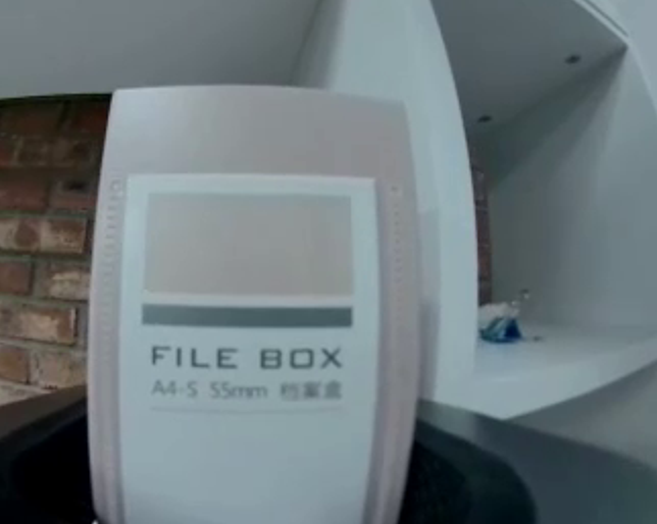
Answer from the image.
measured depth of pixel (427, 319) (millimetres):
103
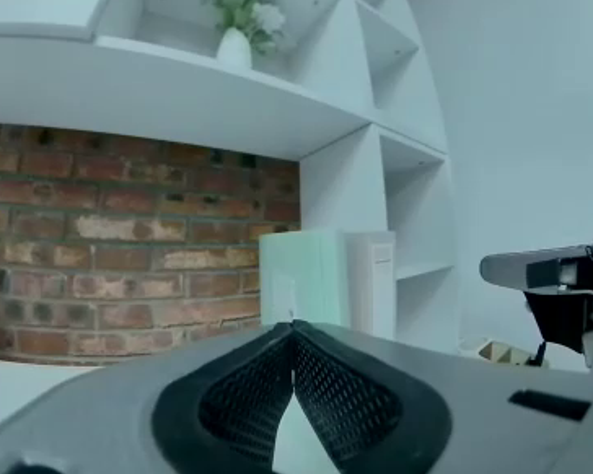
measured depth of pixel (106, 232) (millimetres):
407
